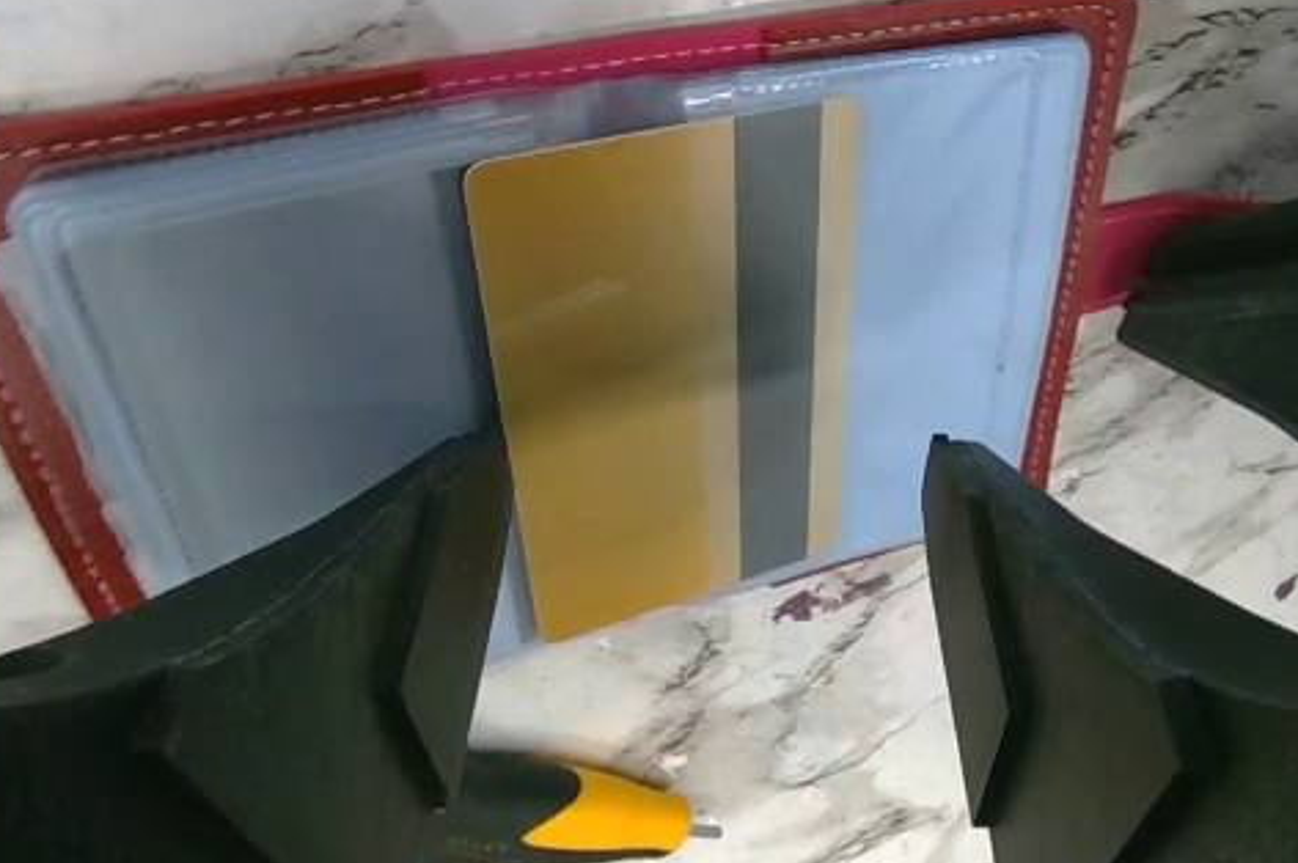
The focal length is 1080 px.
(1) Is a leftward sweep from the image centre the one that risks meeting the open red folding card holder at pixel [232, 344]?
Solution: yes
(2) Suppose the open red folding card holder at pixel [232, 344] gets nudged to the right in the picture; would it end up more centred?
Solution: yes
